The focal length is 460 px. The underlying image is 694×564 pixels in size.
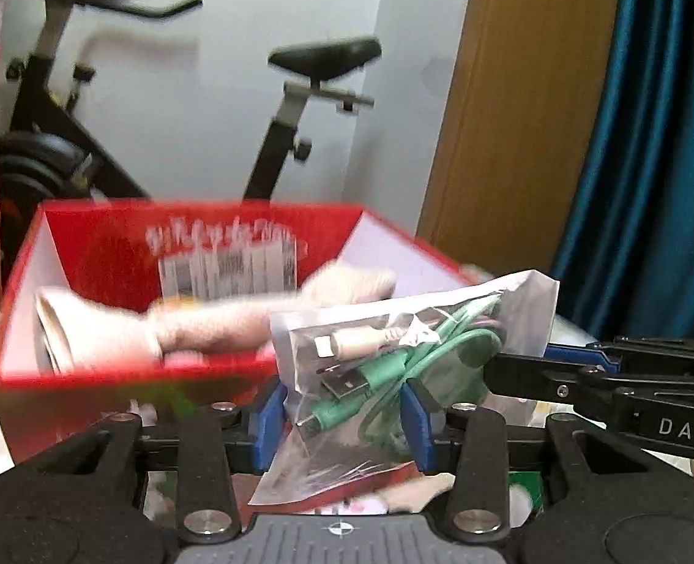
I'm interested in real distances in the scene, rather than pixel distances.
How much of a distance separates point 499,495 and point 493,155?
0.78m

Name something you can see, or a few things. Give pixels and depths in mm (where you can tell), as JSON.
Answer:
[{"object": "exercise bike", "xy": [50, 111], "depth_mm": 803}, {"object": "open red box", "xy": [179, 293]}]

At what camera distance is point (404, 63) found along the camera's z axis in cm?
104.3

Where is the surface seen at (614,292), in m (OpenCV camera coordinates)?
(0.560, 0.022, 0.844)

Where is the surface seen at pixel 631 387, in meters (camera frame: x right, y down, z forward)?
(0.110, 0.041, 0.149)

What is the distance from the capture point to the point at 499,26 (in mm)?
662

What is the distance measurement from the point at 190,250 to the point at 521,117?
63.4cm

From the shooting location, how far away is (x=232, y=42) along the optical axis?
111.1 centimetres

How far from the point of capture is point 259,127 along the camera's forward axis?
123.3 centimetres

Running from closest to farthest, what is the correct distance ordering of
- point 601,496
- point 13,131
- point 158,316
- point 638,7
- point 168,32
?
point 601,496, point 158,316, point 638,7, point 13,131, point 168,32

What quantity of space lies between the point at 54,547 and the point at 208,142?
1283 mm

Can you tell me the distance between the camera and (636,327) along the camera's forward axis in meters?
0.76

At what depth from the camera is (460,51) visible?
726mm

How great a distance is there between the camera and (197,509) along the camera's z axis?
0.06 m

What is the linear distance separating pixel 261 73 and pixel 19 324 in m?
1.15

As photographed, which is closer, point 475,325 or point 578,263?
point 475,325

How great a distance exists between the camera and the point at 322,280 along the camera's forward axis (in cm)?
39.7
